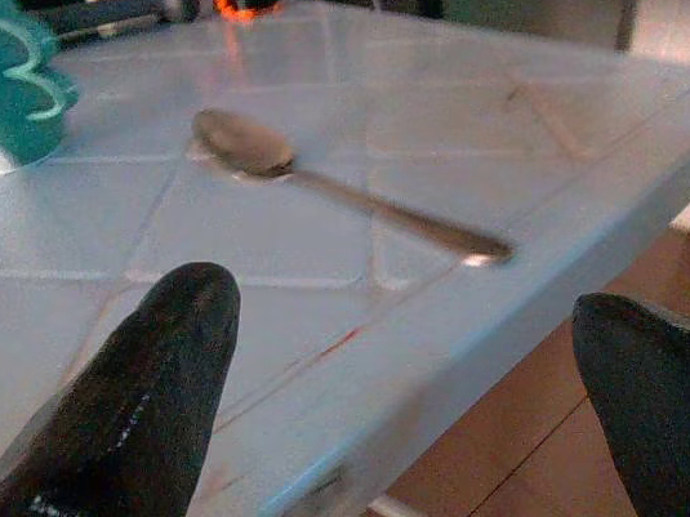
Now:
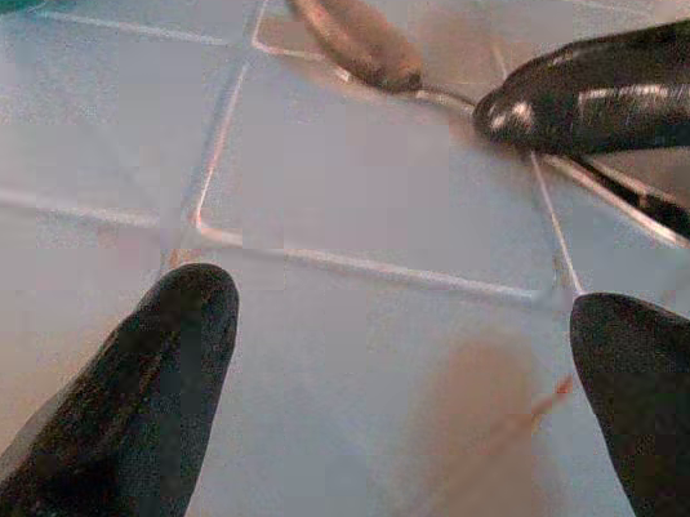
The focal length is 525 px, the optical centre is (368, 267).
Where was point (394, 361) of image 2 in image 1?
hidden
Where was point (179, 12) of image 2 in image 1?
[141, 144]
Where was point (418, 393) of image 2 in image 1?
hidden
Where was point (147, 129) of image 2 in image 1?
[106, 221]
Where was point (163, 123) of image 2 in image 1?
[117, 216]
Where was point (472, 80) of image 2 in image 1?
[338, 157]
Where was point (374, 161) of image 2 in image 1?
[252, 220]
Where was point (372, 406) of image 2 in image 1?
hidden
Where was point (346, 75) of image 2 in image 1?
[247, 167]
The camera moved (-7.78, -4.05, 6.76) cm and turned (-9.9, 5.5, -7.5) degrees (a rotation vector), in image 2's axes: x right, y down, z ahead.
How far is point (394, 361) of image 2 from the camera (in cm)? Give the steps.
Match in image 1: hidden, so can't triangulate
Depth by eye ≈ 12.9 cm
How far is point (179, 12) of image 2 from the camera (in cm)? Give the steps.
Match in image 1: (141, 144)
Lens distortion: small
Corrected for the turn = (141, 144) rotated by (9.9, -5.5, 7.5) degrees = (88, -2)
Disparity in x = 88 − 179 = -91 px
Pixels from centre = 88 − 368 = -280 px
Depth = (focal length × move right − pixels from centre × move ahead) / disparity = (525 × (-7.78) − (-280) × 6.76) / (-91) = (-4084.5 − (-1892.8)) / (-91) = -2191.7 / (-91) = 24.1 cm
